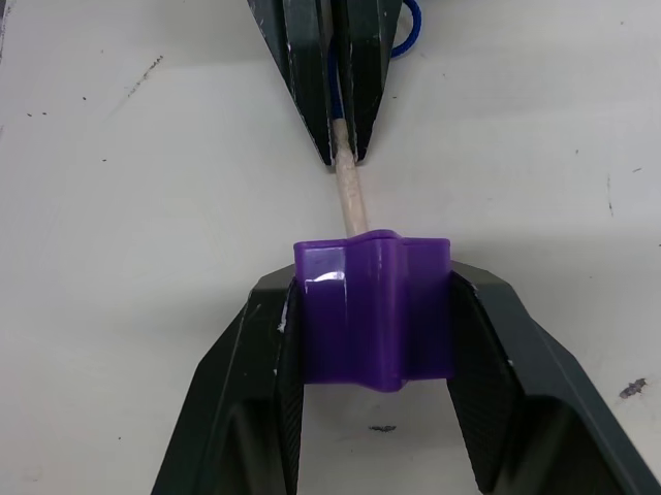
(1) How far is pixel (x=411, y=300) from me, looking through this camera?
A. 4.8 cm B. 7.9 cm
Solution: B. 7.9 cm
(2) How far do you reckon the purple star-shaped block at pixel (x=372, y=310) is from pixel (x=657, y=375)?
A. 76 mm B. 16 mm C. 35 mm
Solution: A. 76 mm
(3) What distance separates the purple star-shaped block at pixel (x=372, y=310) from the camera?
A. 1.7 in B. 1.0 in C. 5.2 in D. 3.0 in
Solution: D. 3.0 in
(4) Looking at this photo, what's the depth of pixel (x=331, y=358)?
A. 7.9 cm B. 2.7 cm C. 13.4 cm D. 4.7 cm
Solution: A. 7.9 cm
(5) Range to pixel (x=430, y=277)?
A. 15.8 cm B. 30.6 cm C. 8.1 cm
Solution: C. 8.1 cm
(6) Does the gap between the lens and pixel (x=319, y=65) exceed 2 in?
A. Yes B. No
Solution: A. Yes
